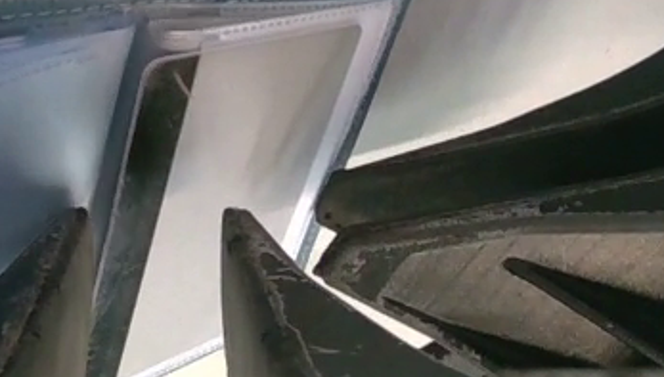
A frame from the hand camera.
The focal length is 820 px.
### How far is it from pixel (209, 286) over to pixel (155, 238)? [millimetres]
31 mm

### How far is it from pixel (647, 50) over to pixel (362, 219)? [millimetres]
199 mm

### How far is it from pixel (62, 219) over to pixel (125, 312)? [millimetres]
49 mm

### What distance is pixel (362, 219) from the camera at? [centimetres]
19.4 cm

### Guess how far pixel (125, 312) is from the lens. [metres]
0.173 m

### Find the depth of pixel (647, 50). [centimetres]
34.6 cm

